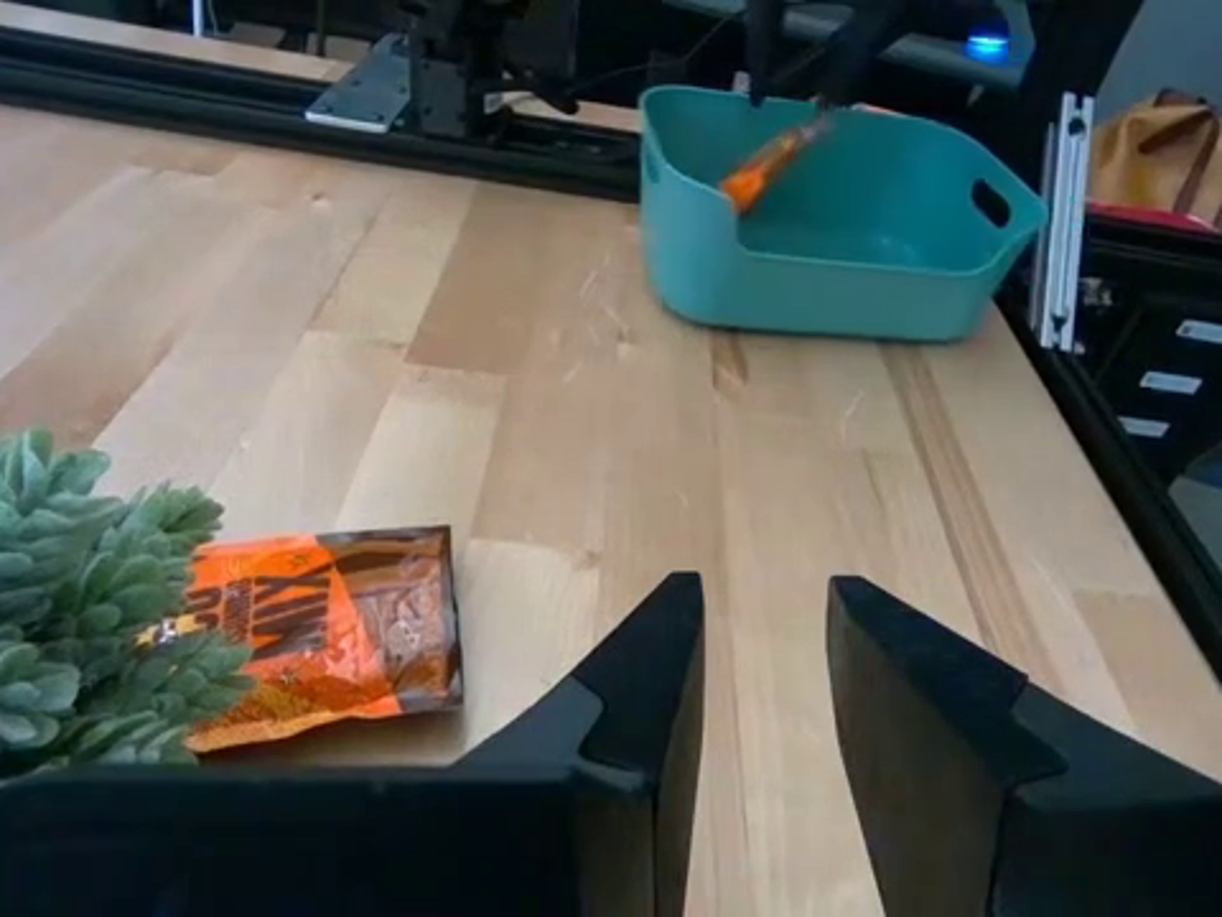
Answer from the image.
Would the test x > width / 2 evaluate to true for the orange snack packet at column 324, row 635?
no

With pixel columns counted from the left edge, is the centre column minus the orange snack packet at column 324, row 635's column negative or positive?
positive

